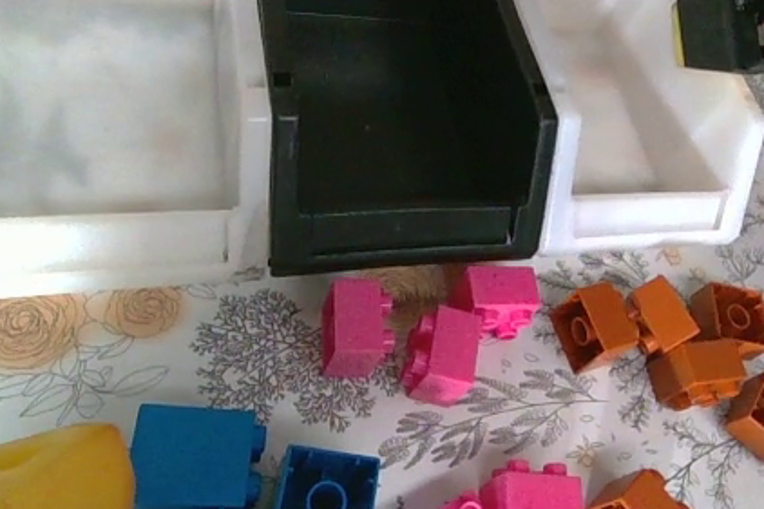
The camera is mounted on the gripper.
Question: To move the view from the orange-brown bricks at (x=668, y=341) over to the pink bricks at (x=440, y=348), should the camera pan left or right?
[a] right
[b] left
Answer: b

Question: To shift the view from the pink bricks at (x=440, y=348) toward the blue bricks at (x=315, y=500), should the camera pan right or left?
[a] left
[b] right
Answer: a

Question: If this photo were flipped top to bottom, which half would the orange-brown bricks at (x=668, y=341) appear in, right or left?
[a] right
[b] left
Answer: a

